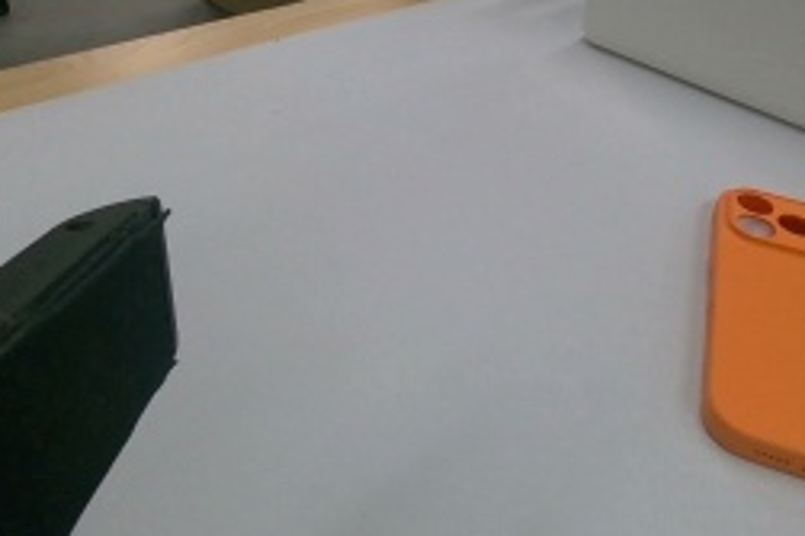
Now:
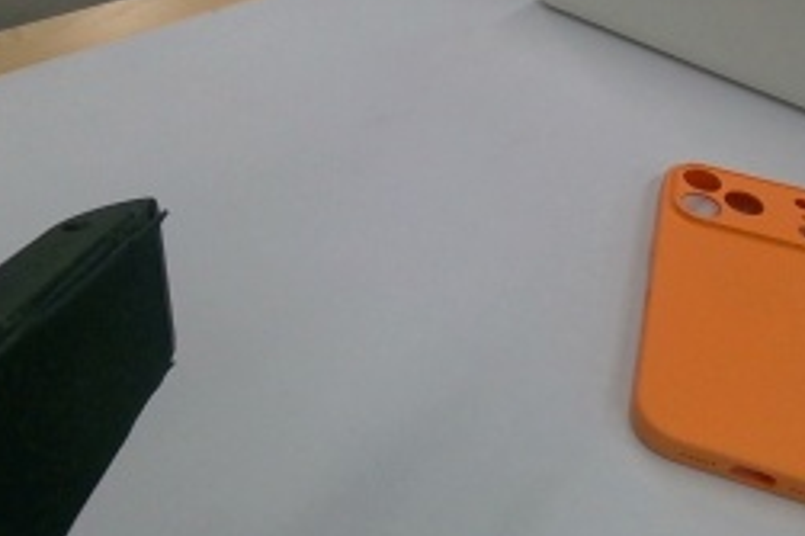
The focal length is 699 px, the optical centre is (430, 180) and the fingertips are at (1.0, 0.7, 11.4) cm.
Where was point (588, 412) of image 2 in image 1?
[656, 412]
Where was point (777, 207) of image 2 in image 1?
out of view
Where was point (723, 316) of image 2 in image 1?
[785, 327]
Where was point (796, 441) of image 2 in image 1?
out of view
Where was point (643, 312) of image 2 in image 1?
[707, 322]
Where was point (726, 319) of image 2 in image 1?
[788, 329]
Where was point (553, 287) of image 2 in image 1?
[615, 299]
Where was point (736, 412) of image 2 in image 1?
out of view
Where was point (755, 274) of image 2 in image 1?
out of view
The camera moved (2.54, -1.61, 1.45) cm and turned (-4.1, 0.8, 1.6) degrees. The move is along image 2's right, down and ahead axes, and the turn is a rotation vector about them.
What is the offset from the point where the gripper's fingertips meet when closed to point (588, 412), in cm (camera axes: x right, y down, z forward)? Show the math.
Match in image 1: (656, 412)
Lens distortion: small
Without the rotation = (656, 412) rotated by (4.1, -0.8, -1.6) degrees = (646, 351)
Shift in y = 351 - 412 = -61 px
Pixels from centre = 351 - 180 = 171 px
Depth = (focal length * move down - pixels from centre * move ahead) / shift = (699 * (-1.61) - 171 * 1.45) / (-61) = (-1125.39 - 247.95) / (-61) = -1373.34 / (-61) = 22.5 cm
Right of the camera = (x - centre x) * depth / focal length = (588 - 430) * 22.5 / 699 = 5.1 cm
Down from the camera = (y - centre y) * depth / focal length = (412 - 180) * 22.5 / 699 = 7.5 cm
Offset = (right, down, depth) - fingertips = (5.1, 7.5, 22.5) - (1.0, 0.7, 11.4) = (4.1, 6.8, 11.1) cm
Between the fingers? no
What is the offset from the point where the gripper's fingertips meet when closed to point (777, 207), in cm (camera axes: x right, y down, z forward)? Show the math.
Match in image 1: out of view, so can't triangulate
Depth by eye ≈ 30.1 cm
Right of the camera ≈ 15.1 cm
Down from the camera ≈ 1.2 cm
Offset = (right, down, depth) - fingertips = (15.1, 1.2, 30.1) - (1.0, 0.7, 11.4) = (14.1, 0.5, 18.7) cm
Between the fingers? no
